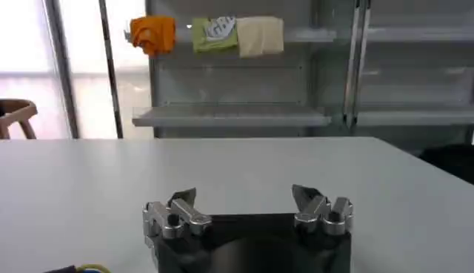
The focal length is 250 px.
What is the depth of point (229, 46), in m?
1.003
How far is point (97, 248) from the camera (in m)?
0.228
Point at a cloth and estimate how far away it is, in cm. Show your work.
Location: (261, 28)
Edges: (238, 38), (283, 34)
Apparent span = sqrt((283 - 238)**2 + (38 - 34)**2) = 45 px
Physical span ~ 18.7 cm
Depth = focal length * physical span / apparent span = 250 * 18.7 / 45 = 103.9 cm
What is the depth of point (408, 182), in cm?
35.4
